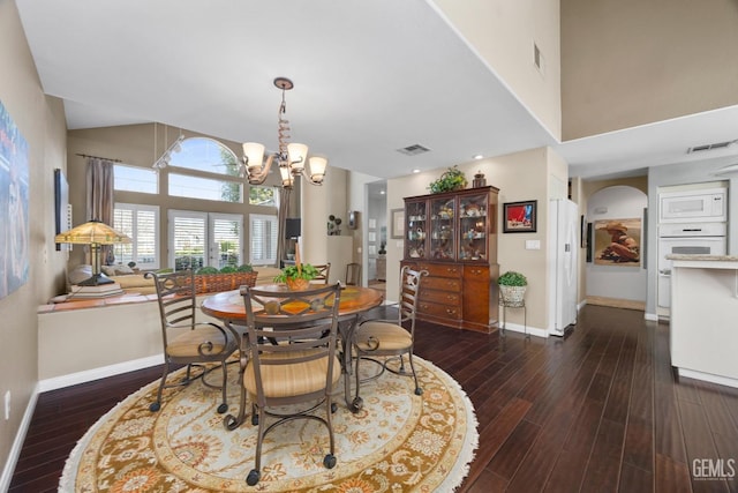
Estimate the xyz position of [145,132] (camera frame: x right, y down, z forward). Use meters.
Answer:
(-5.09, -2.60, 6.57)

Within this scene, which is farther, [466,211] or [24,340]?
[466,211]

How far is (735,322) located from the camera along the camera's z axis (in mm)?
2418

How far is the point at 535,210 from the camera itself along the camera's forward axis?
3932mm

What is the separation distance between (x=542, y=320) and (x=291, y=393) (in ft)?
11.9

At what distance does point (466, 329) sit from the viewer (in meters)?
4.09

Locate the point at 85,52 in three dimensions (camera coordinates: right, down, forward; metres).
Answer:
(-1.98, -1.35, 2.01)

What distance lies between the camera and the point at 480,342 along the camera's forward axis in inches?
141

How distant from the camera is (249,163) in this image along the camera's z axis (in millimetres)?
2301

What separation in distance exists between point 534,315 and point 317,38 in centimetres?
407

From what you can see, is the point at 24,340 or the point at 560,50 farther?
the point at 560,50

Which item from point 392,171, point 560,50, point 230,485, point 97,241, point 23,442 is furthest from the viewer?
point 392,171

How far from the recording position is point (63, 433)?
183cm

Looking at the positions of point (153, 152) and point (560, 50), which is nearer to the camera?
point (560, 50)

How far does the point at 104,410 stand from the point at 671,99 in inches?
228

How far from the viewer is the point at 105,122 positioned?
19.0 feet

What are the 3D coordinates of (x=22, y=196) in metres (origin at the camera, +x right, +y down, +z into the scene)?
(-2.03, -0.29, 1.69)

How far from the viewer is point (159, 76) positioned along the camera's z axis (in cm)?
230

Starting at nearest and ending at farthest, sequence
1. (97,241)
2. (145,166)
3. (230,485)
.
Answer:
(230,485) → (97,241) → (145,166)

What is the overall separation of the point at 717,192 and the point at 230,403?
6.69 metres

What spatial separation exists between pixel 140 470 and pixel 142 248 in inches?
257

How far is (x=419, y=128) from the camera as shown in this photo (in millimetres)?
3289

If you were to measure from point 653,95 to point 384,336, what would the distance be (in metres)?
3.82
